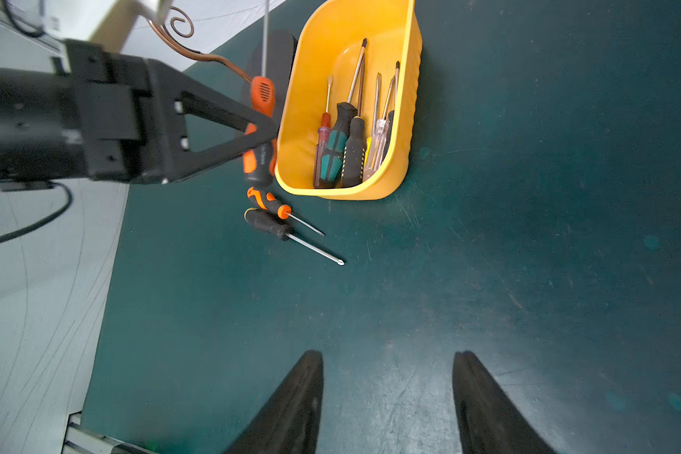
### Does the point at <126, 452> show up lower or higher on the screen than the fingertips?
Lower.

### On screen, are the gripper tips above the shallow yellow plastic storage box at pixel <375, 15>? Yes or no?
No.

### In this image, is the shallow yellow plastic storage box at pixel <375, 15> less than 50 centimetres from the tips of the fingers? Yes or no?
Yes.

